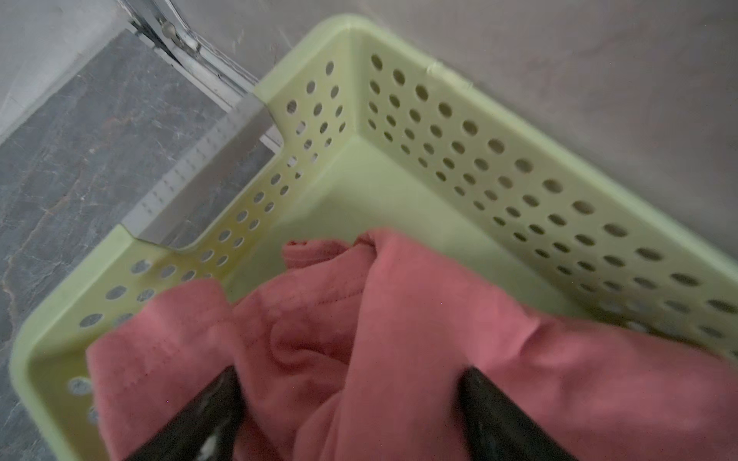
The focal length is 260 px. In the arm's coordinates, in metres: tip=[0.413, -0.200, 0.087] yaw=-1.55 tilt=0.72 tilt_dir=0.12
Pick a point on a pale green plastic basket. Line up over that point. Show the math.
Pale green plastic basket: at (408, 154)
Spot straight below the gripper: (360, 343)
Offset right in the image ≈ 0.035 m
Offset up in the image ≈ 0.116 m
Image right, in the arm's axes = (cos(yaw), sin(yaw)) = (cos(-1.55), sin(-1.55)) = (0.021, -1.000)
Image up, in the arm's axes = (-sin(yaw), cos(yaw)) = (1.000, 0.021)
Move = offset right · image right + offset up · image up = 0.035 · (0.021, -1.000) + 0.116 · (1.000, 0.021) = (0.117, -0.033) m
Goal = tip + move = (0.413, -0.200) + (0.117, -0.033) = (0.530, -0.233) m
Length of the move = √(0.117² + (-0.033)²) = 0.122 m
Lined up before the move (within 0.02 m)? 0.122 ≥ 0.02, so no
